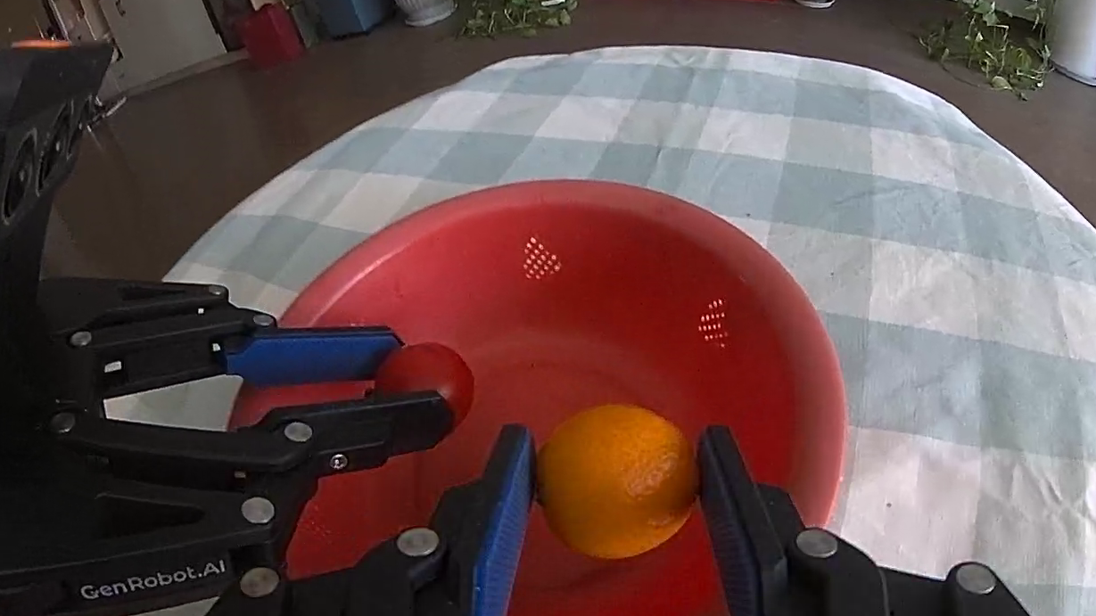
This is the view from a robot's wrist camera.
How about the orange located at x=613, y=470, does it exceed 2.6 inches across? No
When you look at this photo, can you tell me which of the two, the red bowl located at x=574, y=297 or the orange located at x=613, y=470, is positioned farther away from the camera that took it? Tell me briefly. The red bowl lies farther out.
